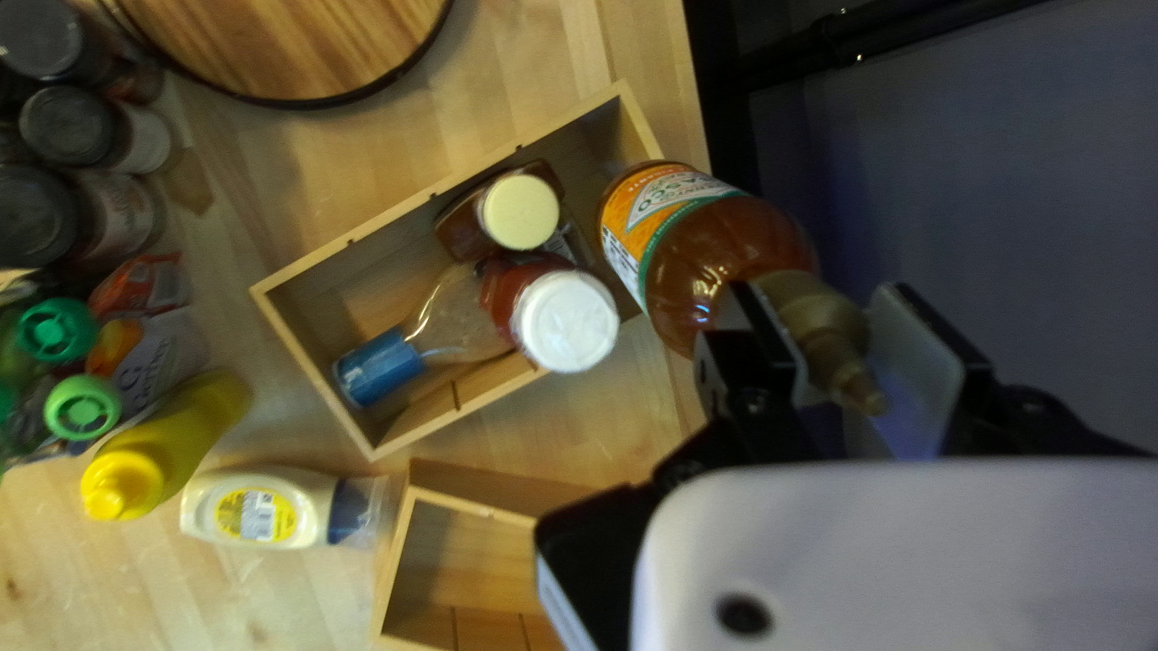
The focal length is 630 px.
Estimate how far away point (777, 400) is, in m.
0.114
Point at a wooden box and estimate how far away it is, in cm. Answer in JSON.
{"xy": [339, 297], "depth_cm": 48.0}
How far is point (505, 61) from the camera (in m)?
0.487
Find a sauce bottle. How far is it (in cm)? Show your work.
Pixel: (146, 460)
Edge pixels: (147, 420), (188, 479)
Apparent size = √((188 - 147)² + (479 - 420)²) = 72 px
True size ≈ 4.2 cm
Distance from the camera = focal length × true size / apparent size = 630 × 4.2 / 72 = 36.8 cm
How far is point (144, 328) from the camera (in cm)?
38.3
